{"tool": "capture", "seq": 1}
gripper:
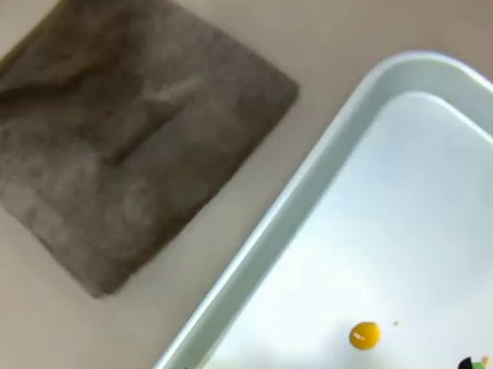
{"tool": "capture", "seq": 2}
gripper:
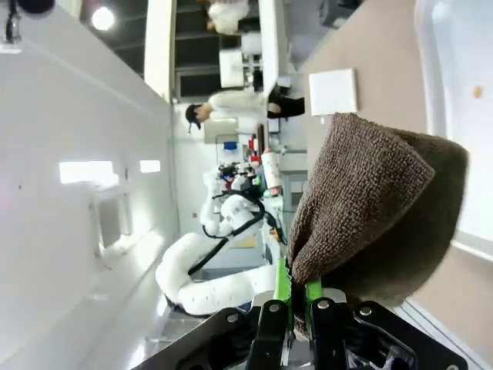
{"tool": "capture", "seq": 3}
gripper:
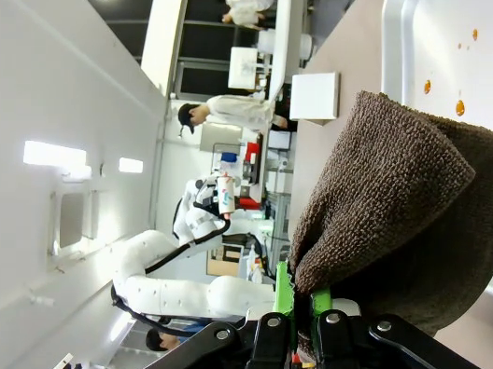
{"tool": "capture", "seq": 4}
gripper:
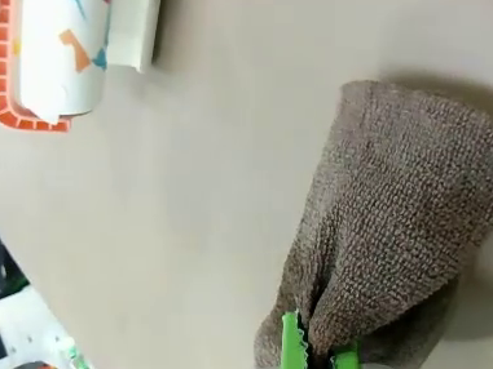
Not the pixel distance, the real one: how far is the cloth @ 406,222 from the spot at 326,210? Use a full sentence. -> Between the cloth @ 406,222 and the spot at 326,210, the distance is 2.5 centimetres.
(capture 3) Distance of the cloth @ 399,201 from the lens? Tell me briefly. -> Measured from the camera, the cloth @ 399,201 is 9.5 centimetres away.
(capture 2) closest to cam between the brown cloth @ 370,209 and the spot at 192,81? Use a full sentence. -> For the brown cloth @ 370,209 versus the spot at 192,81, closer to the camera is the brown cloth @ 370,209.
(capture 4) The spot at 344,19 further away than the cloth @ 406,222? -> yes
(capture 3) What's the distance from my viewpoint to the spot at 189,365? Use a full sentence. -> Along the camera's viewing axis, the spot at 189,365 is 8.3 centimetres out.
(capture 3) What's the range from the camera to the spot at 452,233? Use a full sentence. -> Measured from the camera, the spot at 452,233 is 11.3 centimetres away.
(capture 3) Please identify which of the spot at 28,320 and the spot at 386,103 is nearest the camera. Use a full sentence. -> Between the spot at 386,103 and the spot at 28,320, the nearer to the camera turns out to be the spot at 386,103.
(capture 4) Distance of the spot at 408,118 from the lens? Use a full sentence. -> Measured from the camera, the spot at 408,118 is 12.9 centimetres away.
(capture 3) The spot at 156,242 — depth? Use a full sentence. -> Looking through the camera, the spot at 156,242 is about 112.1 centimetres away.
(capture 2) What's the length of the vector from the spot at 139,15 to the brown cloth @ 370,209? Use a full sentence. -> The Euclidean distance from the spot at 139,15 to the brown cloth @ 370,209 measures 636.1 centimetres.
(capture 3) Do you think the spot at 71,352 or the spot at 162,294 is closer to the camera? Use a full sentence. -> Comparing the spot at 71,352 with the spot at 162,294, the nearer to the camera is the spot at 162,294.
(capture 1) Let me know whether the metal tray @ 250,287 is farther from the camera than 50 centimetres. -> no
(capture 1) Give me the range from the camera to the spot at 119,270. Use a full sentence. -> The distance from the camera to the spot at 119,270 is 23.6 centimetres.
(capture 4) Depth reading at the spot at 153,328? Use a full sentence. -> Seen from the camera, the spot at 153,328 lies at a depth of 34.8 centimetres.
